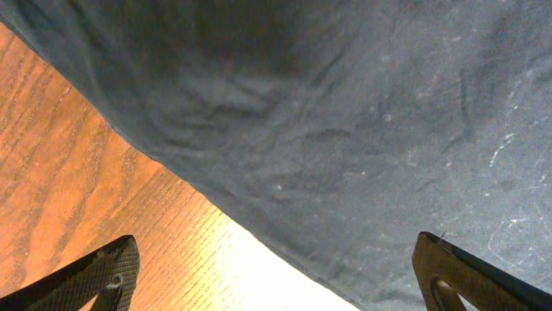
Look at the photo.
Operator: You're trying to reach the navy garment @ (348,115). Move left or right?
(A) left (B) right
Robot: B
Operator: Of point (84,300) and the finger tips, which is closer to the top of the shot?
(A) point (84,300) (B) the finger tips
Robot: B
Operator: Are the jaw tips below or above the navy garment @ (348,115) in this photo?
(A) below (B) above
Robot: A
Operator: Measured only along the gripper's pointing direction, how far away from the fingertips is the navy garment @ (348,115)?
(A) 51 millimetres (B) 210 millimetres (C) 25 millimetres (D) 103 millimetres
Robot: D
